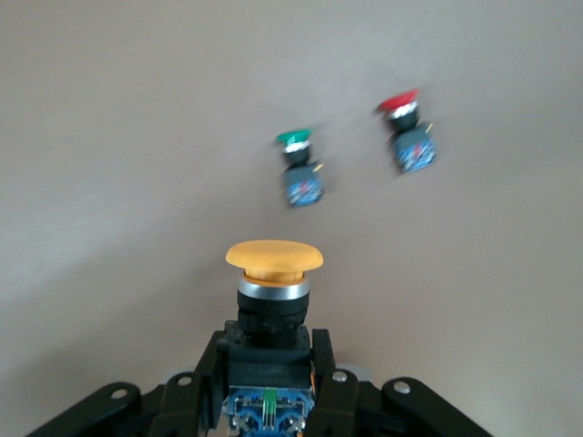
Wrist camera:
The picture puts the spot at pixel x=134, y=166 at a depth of 40.3 cm.
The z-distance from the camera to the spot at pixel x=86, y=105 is 38.9 cm.
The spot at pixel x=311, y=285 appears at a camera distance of 43.1 cm.
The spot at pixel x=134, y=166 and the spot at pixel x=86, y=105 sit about 8.3 cm from each other.
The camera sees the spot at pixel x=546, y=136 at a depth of 38.1 cm.
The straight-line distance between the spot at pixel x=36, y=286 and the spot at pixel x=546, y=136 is 62.9 cm.
